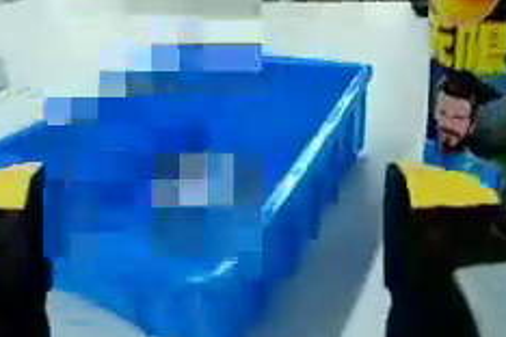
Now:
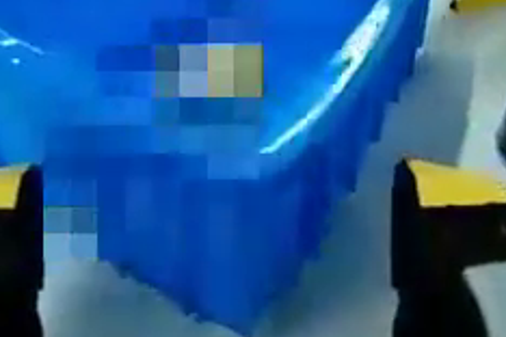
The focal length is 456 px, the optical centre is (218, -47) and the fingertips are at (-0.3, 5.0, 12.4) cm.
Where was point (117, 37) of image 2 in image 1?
[110, 173]
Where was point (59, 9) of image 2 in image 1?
[62, 153]
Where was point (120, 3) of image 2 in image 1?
[113, 145]
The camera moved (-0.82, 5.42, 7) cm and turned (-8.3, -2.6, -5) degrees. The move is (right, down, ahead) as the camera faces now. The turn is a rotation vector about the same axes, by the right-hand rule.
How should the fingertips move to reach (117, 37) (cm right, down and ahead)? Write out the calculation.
In image 1: (110, 173)
Lens distortion: too large to triangulate
Estimated depth: about 25.0 cm
Right of the camera: about -5.7 cm
Down from the camera: about 4.8 cm
From the fingertips = (right, down, depth) - fingertips = (-5.7, 4.8, 25.0) - (-0.3, 5.0, 12.4) = (-5.4, -0.2, 12.6) cm
Between the fingers? no
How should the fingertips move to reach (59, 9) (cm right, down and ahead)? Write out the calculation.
In image 1: (62, 153)
Lens distortion: too large to triangulate
Estimated depth: about 21.6 cm
Right of the camera: about -7.9 cm
Down from the camera: about 2.8 cm
From the fingertips = (right, down, depth) - fingertips = (-7.9, 2.8, 21.6) - (-0.3, 5.0, 12.4) = (-7.6, -2.2, 9.2) cm
Between the fingers? no
